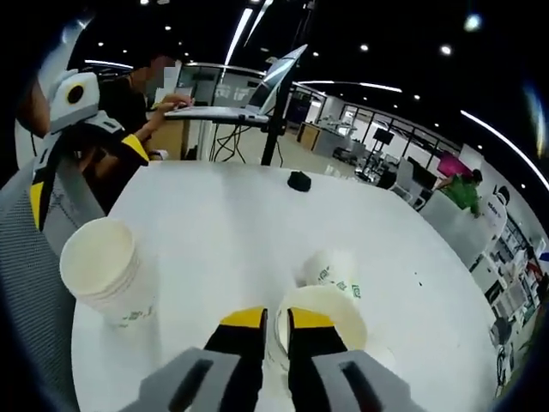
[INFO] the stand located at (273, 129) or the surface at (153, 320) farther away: stand located at (273, 129)
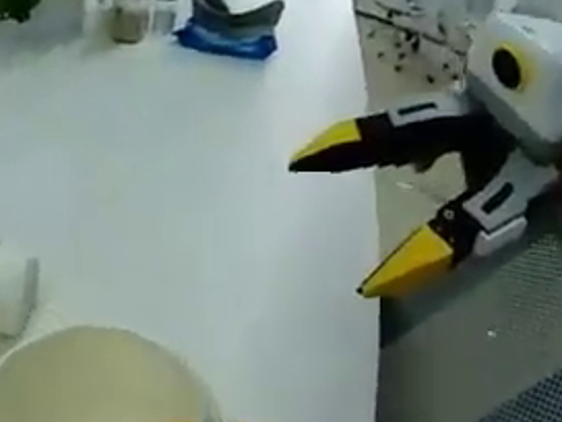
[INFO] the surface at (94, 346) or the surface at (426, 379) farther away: surface at (426, 379)
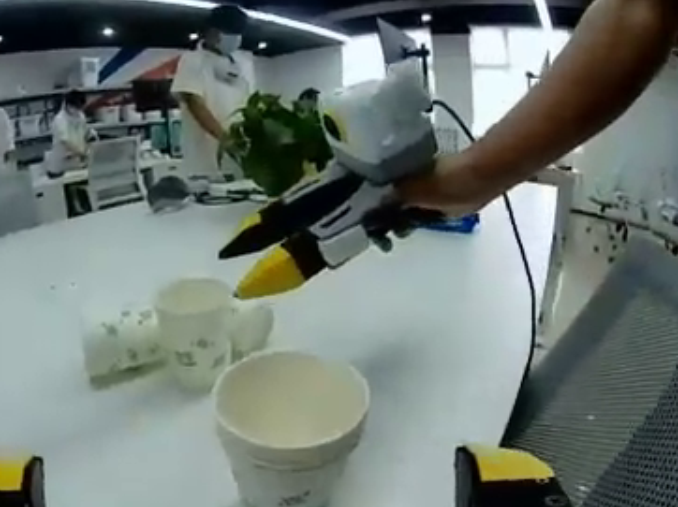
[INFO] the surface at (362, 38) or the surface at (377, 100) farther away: surface at (362, 38)
